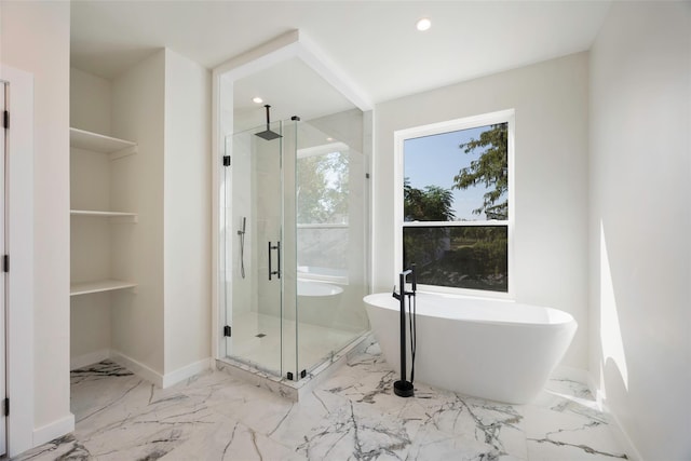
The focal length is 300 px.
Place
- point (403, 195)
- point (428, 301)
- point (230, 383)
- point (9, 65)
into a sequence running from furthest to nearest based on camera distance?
point (403, 195)
point (428, 301)
point (230, 383)
point (9, 65)

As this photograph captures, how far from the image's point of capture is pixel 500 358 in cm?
194

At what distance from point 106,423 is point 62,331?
0.64 meters

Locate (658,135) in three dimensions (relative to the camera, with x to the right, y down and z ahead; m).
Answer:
(1.43, -0.43, 1.36)

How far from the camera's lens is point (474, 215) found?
2951 mm

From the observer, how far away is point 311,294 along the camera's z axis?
2.58 m

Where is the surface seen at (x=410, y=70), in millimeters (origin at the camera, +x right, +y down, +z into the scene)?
(590, -1444, 2682)

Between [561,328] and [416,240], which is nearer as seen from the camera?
[561,328]

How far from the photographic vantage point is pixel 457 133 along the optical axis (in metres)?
3.07

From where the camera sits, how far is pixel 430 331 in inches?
84.7

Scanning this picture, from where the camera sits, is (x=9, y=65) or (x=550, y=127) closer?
(x=9, y=65)

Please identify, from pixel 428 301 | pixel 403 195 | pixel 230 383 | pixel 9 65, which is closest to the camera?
pixel 9 65

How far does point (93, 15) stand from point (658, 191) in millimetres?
3406

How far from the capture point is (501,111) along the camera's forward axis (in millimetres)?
2721

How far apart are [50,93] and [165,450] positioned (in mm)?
2106

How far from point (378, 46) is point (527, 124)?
1.45 m

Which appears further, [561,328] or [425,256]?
[425,256]

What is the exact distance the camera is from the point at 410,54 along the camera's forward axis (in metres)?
2.43

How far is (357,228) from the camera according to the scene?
3.19 metres

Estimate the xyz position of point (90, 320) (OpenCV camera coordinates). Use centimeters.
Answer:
(-234, 82, 272)

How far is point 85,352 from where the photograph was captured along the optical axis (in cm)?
268

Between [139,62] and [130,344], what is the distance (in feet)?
7.99

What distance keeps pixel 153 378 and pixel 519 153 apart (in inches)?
141
